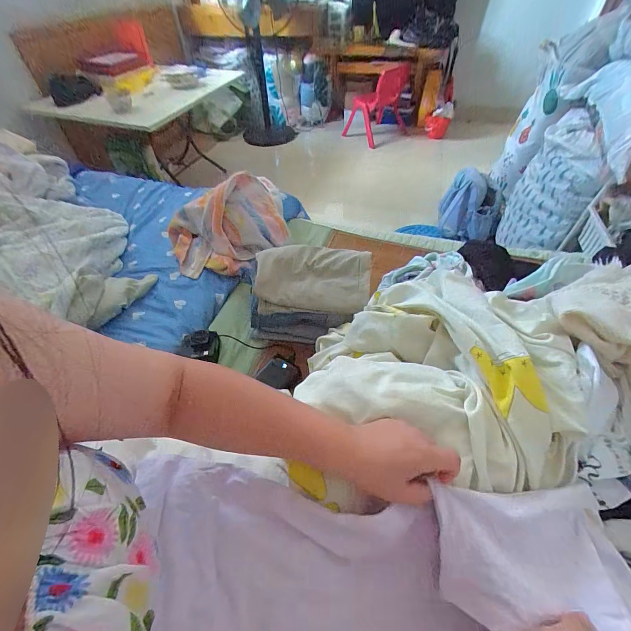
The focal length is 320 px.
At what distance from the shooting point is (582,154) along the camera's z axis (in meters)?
1.09

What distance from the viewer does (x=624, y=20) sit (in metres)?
1.17

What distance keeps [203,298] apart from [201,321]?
0.09 meters

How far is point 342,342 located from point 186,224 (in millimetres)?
650

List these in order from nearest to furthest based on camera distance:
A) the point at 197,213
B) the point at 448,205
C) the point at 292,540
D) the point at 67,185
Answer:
1. the point at 292,540
2. the point at 197,213
3. the point at 67,185
4. the point at 448,205

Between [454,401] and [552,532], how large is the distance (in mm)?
149

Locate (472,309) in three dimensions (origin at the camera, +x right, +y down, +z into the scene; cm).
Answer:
(23.6, -1.0, 48.4)

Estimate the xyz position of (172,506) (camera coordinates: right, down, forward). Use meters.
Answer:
(-0.153, 0.204, 0.344)

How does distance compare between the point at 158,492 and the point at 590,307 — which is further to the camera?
the point at 590,307

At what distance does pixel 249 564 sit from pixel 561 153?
161.4 centimetres

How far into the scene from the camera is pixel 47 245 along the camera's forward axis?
79.1cm

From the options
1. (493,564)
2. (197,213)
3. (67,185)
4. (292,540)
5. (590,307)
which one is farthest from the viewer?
(67,185)

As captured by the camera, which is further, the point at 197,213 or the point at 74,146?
the point at 74,146

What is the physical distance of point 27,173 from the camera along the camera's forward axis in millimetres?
1206

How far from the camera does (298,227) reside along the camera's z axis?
1048mm

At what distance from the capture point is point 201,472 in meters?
0.38

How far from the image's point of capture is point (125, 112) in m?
1.68

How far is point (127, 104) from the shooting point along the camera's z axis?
5.382 ft

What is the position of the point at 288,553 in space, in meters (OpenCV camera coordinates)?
(-0.028, 0.245, 0.331)

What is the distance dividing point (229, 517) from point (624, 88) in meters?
1.67

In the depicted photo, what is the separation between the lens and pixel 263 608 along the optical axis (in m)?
0.32

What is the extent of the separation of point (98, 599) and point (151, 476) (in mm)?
174
